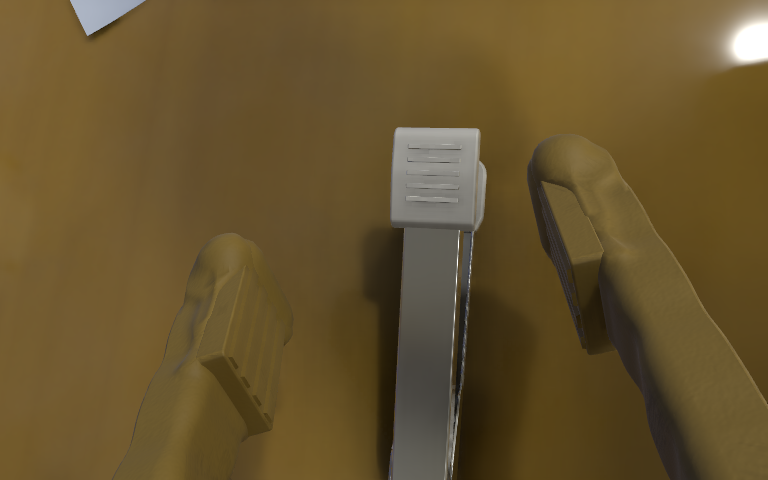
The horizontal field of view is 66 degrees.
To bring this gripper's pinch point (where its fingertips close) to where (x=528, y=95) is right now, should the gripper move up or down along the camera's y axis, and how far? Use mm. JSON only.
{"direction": "up", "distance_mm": 45}

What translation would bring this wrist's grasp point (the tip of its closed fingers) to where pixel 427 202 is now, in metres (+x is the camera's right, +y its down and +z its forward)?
(0.007, -0.010, 0.009)

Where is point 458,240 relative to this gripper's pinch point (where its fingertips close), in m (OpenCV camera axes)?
(0.014, -0.001, 0.010)

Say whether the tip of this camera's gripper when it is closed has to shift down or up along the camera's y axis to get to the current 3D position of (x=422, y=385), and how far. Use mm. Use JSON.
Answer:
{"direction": "down", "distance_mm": 35}

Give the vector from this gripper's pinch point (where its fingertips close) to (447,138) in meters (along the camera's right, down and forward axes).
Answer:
(0.011, -0.026, 0.008)

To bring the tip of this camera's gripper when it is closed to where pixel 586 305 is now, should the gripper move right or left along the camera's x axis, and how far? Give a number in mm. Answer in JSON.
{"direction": "right", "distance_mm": 30}

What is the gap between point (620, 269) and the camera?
91 millimetres

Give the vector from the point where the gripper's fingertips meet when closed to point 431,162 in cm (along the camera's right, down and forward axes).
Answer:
(0.8, -2.0, 0.8)

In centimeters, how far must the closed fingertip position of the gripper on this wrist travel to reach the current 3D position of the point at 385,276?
4.5

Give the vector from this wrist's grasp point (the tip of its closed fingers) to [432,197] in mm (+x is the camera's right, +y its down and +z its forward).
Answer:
(8, -11, 8)

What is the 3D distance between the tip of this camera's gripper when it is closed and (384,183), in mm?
53

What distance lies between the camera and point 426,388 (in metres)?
0.15

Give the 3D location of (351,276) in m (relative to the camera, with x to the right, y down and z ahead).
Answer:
(-0.010, 0.011, 0.182)

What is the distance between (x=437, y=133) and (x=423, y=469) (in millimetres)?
84

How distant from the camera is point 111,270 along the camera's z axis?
20.0 cm

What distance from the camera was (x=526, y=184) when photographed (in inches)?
6.91

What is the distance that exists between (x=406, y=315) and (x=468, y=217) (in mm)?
29

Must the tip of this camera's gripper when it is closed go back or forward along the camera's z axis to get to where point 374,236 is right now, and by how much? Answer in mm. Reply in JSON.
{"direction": "forward", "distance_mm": 47}

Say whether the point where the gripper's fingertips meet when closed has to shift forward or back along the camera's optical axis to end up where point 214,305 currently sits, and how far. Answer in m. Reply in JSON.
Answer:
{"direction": "back", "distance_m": 0.017}

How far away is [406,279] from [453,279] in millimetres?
12
